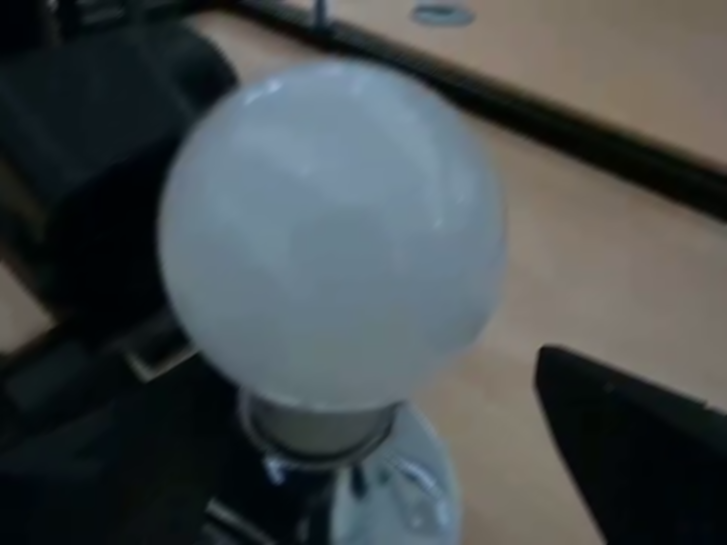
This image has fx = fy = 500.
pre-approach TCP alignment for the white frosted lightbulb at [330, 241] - Left: 1.2 centimeters; up: 3.6 centimeters
